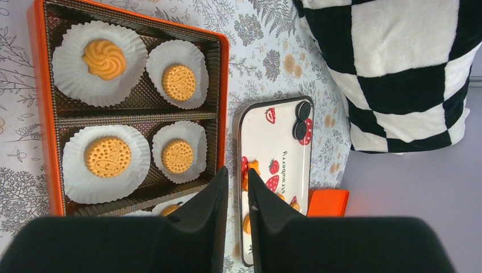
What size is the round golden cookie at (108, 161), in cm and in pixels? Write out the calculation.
Physical size ≈ 4.8 cm
Endpoints: (108, 137), (108, 177)
Size in the image = 177 − 137 = 40 px
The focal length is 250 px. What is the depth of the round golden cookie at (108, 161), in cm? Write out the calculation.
Distance from the camera = focal length × physical size ÷ size in the image = 250 × 4.8 ÷ 40 = 30.0 cm
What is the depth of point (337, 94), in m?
0.73
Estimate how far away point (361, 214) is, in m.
0.90
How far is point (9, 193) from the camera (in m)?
0.23
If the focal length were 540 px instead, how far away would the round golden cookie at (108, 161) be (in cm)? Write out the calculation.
Distance from the camera = focal length × physical size ÷ size in the image = 540 × 4.8 ÷ 40 = 64.8 cm
